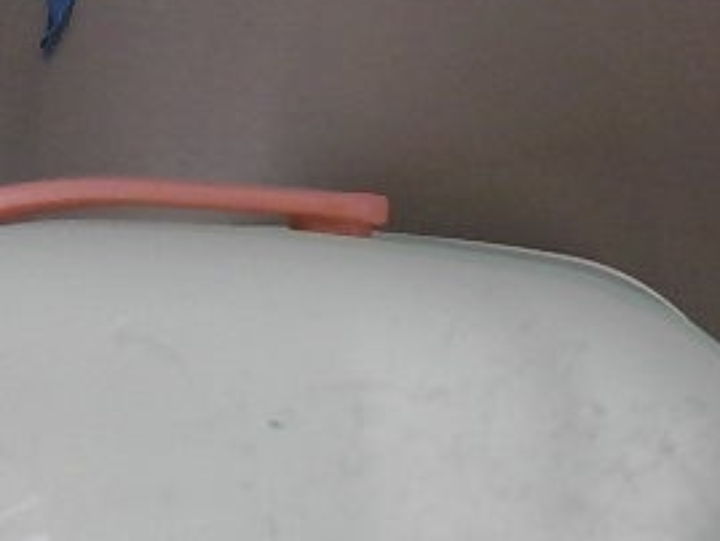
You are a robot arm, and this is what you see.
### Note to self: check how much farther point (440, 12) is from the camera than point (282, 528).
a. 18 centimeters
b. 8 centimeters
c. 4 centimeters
a

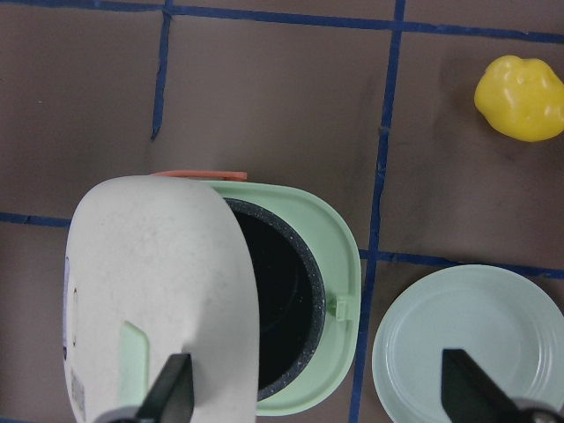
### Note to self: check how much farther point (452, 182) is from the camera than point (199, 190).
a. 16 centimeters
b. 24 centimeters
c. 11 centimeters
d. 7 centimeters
b

